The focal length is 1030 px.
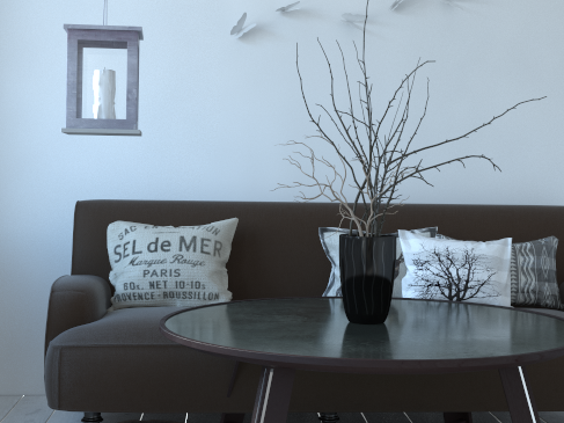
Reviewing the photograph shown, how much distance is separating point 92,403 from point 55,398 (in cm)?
14

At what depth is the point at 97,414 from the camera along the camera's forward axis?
3.59 m

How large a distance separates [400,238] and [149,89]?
1268 mm

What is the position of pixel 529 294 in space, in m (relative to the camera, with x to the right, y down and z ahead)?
(0.98, 0.33, 4.04)

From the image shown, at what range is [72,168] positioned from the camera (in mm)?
4395

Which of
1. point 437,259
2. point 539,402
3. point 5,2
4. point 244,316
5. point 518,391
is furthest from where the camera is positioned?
point 5,2

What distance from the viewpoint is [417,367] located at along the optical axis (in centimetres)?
254

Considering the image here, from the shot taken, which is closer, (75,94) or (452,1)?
(75,94)

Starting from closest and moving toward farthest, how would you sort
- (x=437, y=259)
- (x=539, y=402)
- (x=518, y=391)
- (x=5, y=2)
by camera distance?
(x=518, y=391) < (x=539, y=402) < (x=437, y=259) < (x=5, y=2)

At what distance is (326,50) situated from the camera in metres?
4.44

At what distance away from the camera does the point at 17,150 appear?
4379 millimetres

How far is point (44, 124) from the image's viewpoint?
14.4 feet

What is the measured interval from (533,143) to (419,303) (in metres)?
1.20

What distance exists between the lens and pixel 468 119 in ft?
14.7

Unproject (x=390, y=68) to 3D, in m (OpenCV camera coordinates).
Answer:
(0.48, -0.62, 4.45)

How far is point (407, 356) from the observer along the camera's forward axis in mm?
2615

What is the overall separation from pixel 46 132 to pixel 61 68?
0.28m

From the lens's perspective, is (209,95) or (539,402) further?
(209,95)

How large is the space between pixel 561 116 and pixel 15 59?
93.8 inches

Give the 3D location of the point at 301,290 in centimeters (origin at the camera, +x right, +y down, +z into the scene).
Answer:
(8, 32, 416)

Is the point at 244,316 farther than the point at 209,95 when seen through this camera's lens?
No

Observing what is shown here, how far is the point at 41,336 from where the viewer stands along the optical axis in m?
4.42

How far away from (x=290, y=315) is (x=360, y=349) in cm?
64
